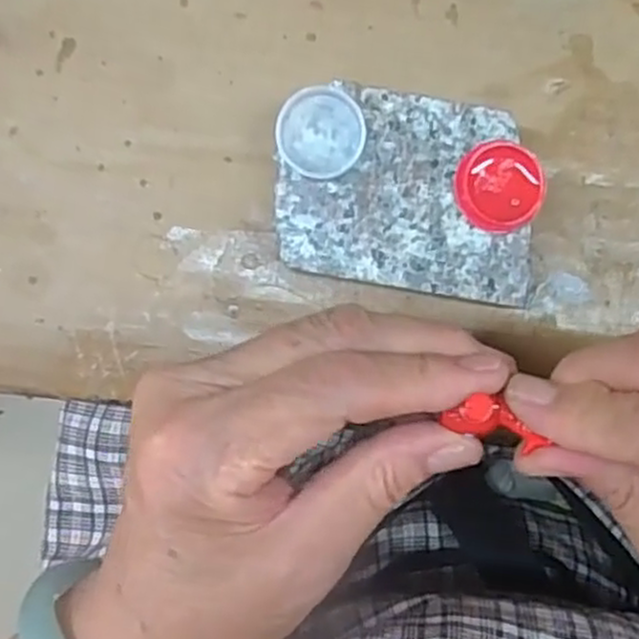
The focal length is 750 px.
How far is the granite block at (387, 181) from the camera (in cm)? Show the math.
Endpoints: (274, 229), (531, 229)
True span ≈ 8.4 cm
Apparent span = 531 − 274 = 257 px
Distance = focal length × true span / apparent span = 750 × 8.4 / 257 = 24.5 cm
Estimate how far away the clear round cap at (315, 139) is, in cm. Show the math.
Endpoints: (321, 85), (321, 181)
True span ≈ 3.0 cm
Apparent span = 181 − 85 = 96 px
Distance = focal length × true span / apparent span = 750 × 3.0 / 96 = 23.4 cm
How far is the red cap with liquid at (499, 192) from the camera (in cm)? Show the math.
Endpoints: (499, 139), (499, 234)
True span ≈ 3.0 cm
Apparent span = 234 − 139 = 95 px
Distance = focal length × true span / apparent span = 750 × 3.0 / 95 = 23.7 cm
